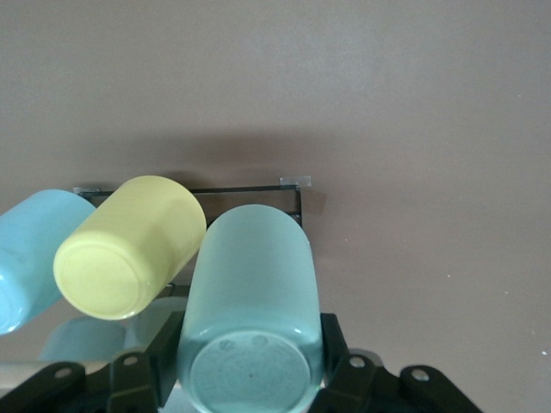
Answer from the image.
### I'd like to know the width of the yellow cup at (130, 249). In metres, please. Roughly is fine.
0.06 m

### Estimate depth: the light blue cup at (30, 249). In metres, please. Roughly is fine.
0.20 m

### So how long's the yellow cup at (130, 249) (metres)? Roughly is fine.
0.10 m

